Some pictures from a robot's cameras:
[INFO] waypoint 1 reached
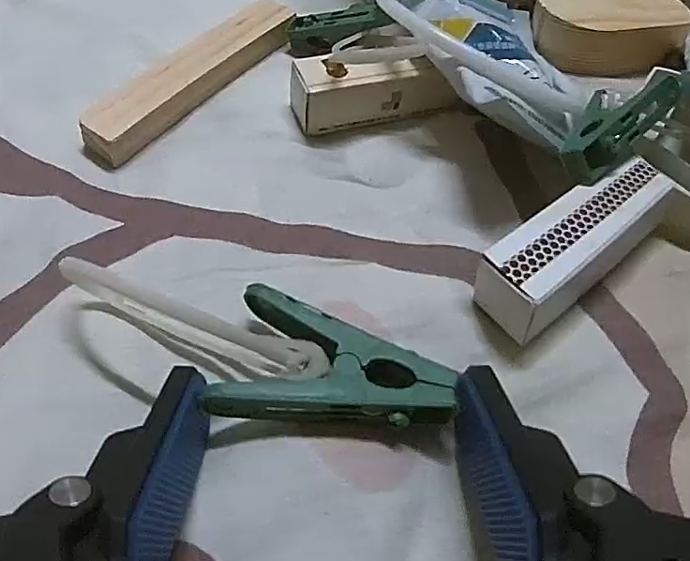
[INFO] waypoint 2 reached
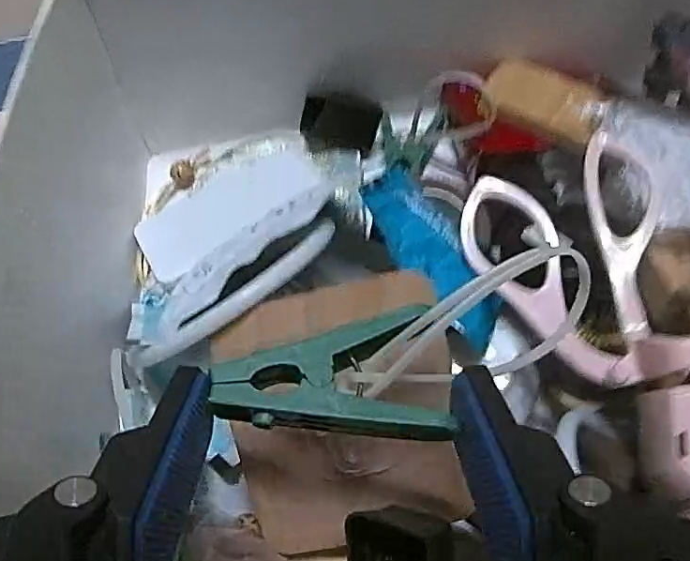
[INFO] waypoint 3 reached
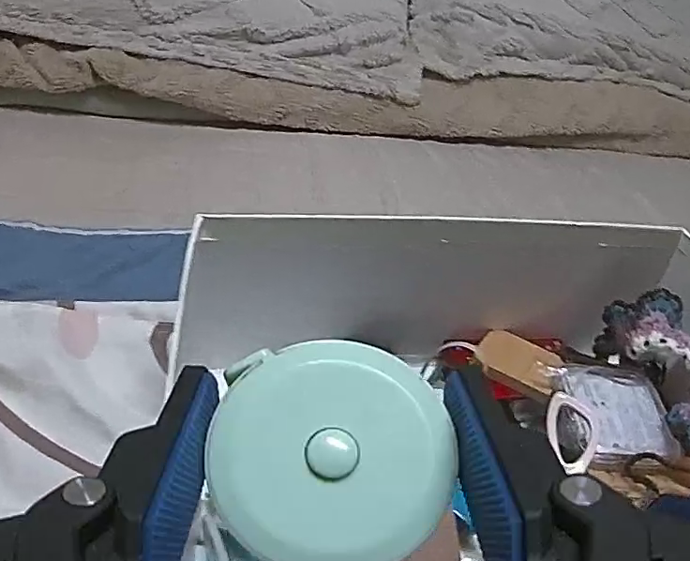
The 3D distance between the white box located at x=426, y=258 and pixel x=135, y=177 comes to 33.0 cm.
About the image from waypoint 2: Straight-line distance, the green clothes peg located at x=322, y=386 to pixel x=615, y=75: 23.7 cm.
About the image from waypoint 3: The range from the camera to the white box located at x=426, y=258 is 31.3 cm.
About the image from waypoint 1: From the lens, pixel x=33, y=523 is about 6.8 cm away.
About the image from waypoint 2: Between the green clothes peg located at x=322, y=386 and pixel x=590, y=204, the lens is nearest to the green clothes peg located at x=322, y=386.
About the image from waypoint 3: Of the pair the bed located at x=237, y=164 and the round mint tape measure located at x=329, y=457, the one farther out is the bed.
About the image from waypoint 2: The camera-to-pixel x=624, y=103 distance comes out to 22.1 cm.
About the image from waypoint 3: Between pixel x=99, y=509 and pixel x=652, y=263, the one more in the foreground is pixel x=99, y=509.
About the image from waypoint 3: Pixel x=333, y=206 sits 52.9 cm from the camera.
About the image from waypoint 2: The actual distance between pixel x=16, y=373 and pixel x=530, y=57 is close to 24.6 cm.
